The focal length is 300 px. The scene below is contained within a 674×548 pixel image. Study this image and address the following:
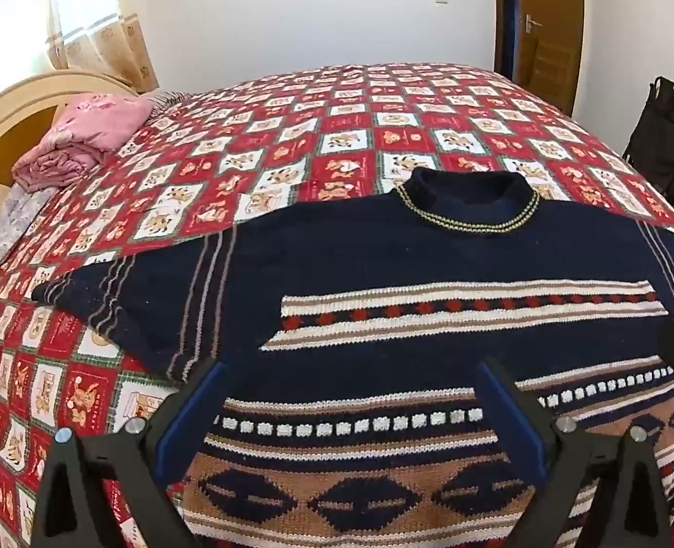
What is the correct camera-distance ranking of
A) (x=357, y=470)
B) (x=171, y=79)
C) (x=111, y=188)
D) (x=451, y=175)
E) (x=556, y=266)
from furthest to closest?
1. (x=171, y=79)
2. (x=111, y=188)
3. (x=451, y=175)
4. (x=556, y=266)
5. (x=357, y=470)

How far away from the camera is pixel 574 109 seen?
1.701 m

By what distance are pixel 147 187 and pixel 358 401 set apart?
53.4cm

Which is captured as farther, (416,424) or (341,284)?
(341,284)

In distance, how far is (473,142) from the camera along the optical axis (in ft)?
1.385

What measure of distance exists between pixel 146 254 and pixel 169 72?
1942mm

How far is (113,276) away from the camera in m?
0.295

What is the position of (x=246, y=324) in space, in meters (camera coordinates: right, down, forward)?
(-0.071, 0.040, 0.227)

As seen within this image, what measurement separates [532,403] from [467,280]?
0.167 m

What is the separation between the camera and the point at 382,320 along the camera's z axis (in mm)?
215

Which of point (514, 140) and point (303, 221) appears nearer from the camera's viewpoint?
point (303, 221)

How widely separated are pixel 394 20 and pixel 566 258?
206.9cm

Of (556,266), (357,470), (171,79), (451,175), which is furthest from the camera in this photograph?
(171,79)

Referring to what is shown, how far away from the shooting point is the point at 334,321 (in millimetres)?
219

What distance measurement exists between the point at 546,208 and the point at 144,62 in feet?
6.866

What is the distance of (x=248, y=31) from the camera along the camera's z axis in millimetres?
1380

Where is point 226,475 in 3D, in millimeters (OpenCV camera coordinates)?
(-72, 129, 151)

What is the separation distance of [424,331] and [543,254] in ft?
0.485

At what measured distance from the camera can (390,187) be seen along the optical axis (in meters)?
0.346

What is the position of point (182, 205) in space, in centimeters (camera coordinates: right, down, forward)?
(-23.4, -10.3, 40.1)

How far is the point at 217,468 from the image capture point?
154 mm

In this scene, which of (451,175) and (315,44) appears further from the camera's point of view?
(315,44)

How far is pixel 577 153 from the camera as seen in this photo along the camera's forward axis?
39.1 centimetres
